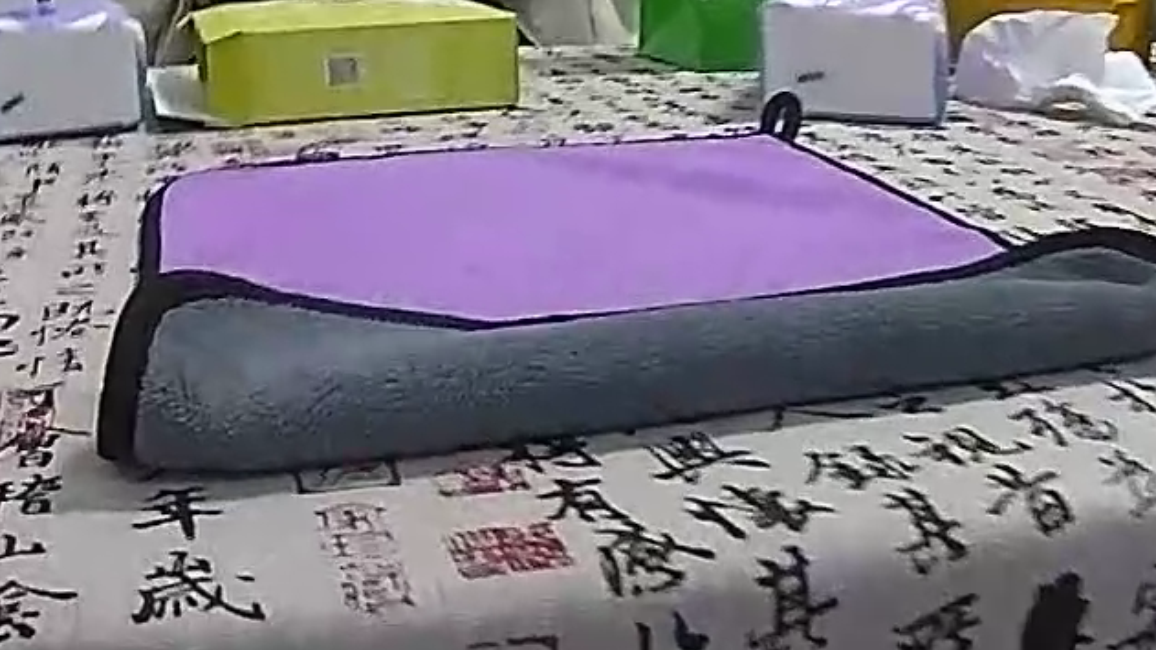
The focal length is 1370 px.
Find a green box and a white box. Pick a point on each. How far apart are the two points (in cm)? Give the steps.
Green box: at (301, 57), depth ≈ 72.0 cm
White box: at (37, 66), depth ≈ 70.0 cm
Gap across the image ≈ 14.1 cm
Depth gap = 72.0 − 70.0 = 2.0 cm
Straight-line distance = √(gap across the image² + depth gap²) = √(14.1² + 2.0²) = 14.2 cm
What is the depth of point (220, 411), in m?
0.292
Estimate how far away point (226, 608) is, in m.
0.246
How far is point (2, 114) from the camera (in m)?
0.704
